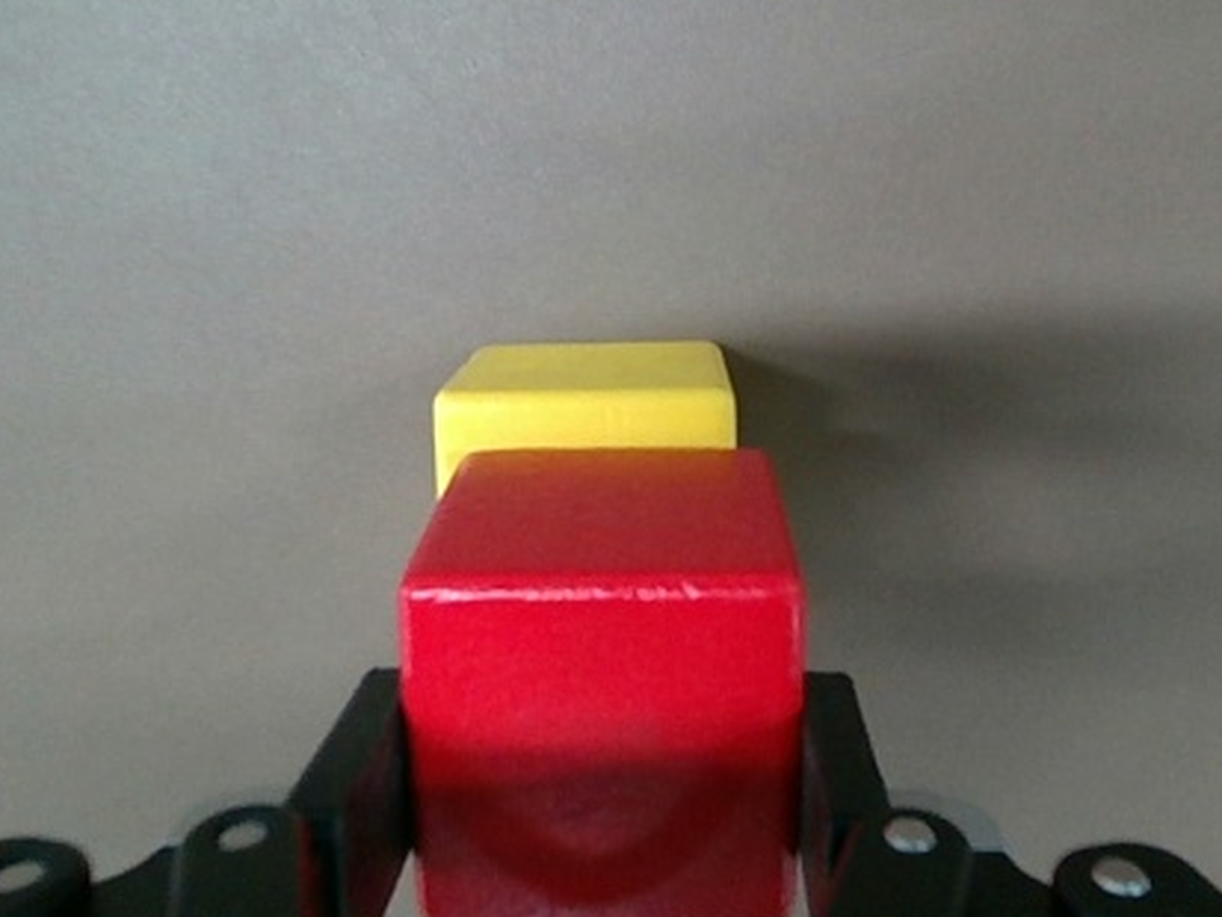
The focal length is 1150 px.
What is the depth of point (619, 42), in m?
0.224
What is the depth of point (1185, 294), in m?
0.232
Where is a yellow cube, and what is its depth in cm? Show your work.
Location: (584, 406)
Edge pixels: (434, 425), (729, 377)
Span in pixels = sqrt((729 - 434)^2 + (425 - 377)^2) = 299 px
True span: about 5.0 cm
Depth = focal length * true span / span in pixels = 1150 * 5.0 / 299 = 19.2 cm
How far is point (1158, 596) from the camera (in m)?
0.242
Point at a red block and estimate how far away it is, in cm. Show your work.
Location: (602, 655)
Edge pixels: (400, 692), (803, 685)
Span in pixels = sqrt((803 - 400)^2 + (692 - 685)^2) = 403 px
True span: about 5.1 cm
Depth = focal length * true span / span in pixels = 1150 * 5.1 / 403 = 14.6 cm
